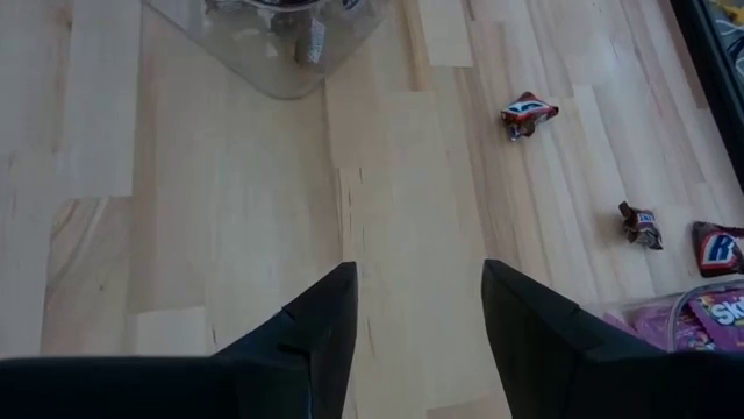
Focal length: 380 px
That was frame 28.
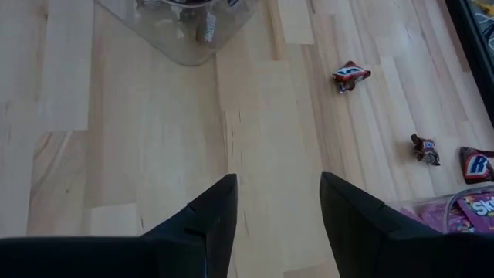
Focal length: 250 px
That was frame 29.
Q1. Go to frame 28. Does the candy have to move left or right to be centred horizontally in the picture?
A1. left

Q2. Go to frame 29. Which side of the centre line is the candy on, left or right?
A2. right

